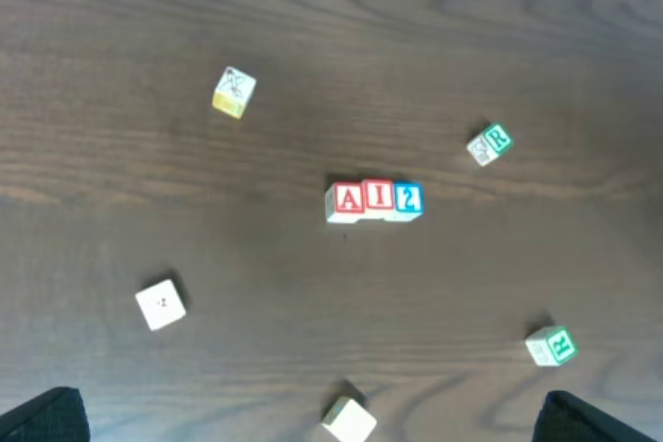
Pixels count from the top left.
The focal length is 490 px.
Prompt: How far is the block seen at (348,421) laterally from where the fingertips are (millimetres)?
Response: Right: 35 millimetres

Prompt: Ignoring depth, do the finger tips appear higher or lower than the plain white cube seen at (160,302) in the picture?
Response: Lower

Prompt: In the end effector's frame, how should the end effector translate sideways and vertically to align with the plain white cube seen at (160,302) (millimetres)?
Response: Left: 118 millimetres and down: 145 millimetres

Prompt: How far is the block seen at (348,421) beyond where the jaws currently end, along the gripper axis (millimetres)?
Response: 231 millimetres

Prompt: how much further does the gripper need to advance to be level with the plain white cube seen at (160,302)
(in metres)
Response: 0.262 metres

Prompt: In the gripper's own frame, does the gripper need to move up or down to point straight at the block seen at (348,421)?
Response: Down

